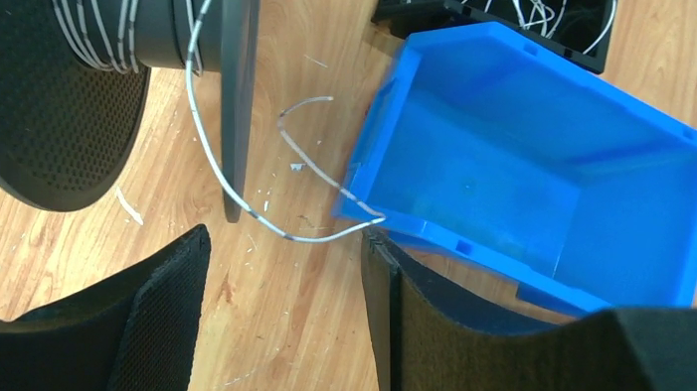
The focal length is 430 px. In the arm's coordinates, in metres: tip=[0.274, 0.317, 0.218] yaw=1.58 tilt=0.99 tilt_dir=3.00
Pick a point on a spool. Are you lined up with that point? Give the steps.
Spool: pixel (42, 114)
Spot straight below the gripper: (240, 232)
Offset right in the image ≈ -0.079 m
Offset up in the image ≈ 0.039 m
Image right, in the arm's axes = (cos(yaw), sin(yaw)) = (cos(1.58), sin(1.58)) = (-0.009, 1.000)
Image up, in the arm's axes = (-sin(yaw), cos(yaw)) = (-1.000, -0.009)
Move = offset right * image right + offset up * image up = -0.079 * (-0.009, 1.000) + 0.039 * (-1.000, -0.009) = (-0.038, -0.079) m
Target = tip + move = (0.274, 0.317) + (-0.038, -0.079) = (0.236, 0.238) m
Distance to move = sqrt((-0.038)^2 + (-0.079)^2) = 0.088 m
Lined up (within 0.02 m)? 0.088 >= 0.02, so no
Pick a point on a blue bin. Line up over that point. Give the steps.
Blue bin: pixel (531, 175)
Spot straight below the gripper: (240, 232)
Offset right in the image ≈ 0.269 m
Offset up in the image ≈ 0.052 m
Image right, in the arm's axes = (cos(yaw), sin(yaw)) = (cos(1.58), sin(1.58)) = (-0.009, 1.000)
Image up, in the arm's axes = (-sin(yaw), cos(yaw)) = (-1.000, -0.009)
Move = offset right * image right + offset up * image up = 0.269 * (-0.009, 1.000) + 0.052 * (-1.000, -0.009) = (-0.054, 0.269) m
Target = tip + move = (0.274, 0.317) + (-0.054, 0.269) = (0.220, 0.586) m
Distance to move = sqrt((-0.054)^2 + 0.269^2) = 0.274 m
Lined up before the move (within 0.02 m)? 0.274 >= 0.02, so no
